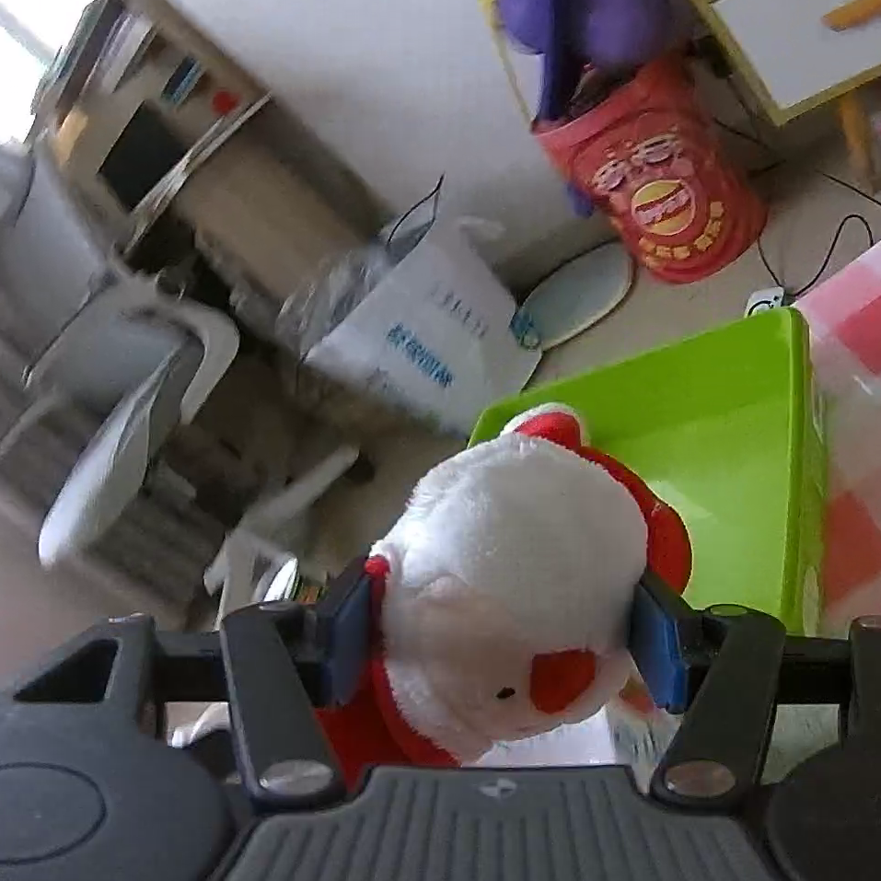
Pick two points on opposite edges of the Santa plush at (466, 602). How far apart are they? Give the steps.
Actual span ≈ 5.3 cm
Edges: (392, 529), (583, 718)
Span in pixels = √((583 − 392)² + (718 − 529)²) = 269 px
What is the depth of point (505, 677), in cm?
11.8
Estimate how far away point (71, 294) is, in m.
1.214
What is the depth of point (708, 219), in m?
1.019
